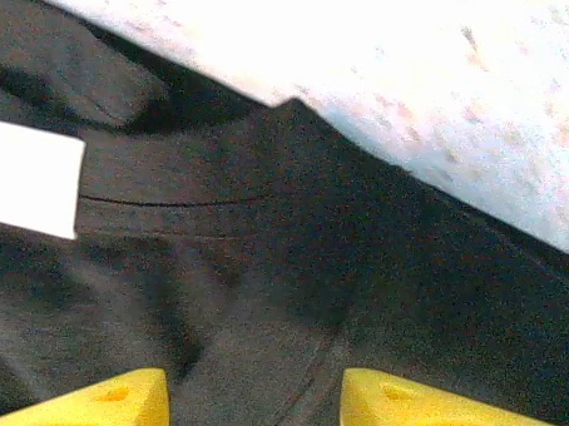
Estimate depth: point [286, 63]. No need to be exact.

0.13 m from the camera.

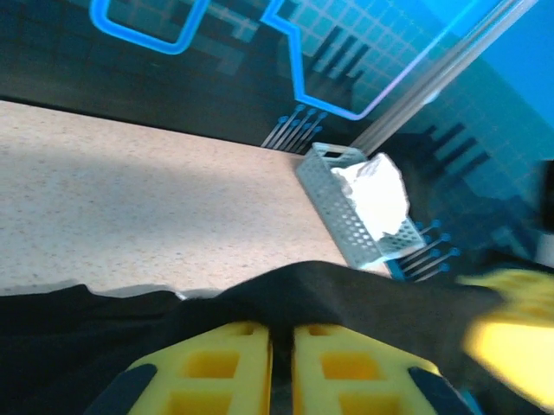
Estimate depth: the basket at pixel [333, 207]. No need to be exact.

0.71 m from the camera.

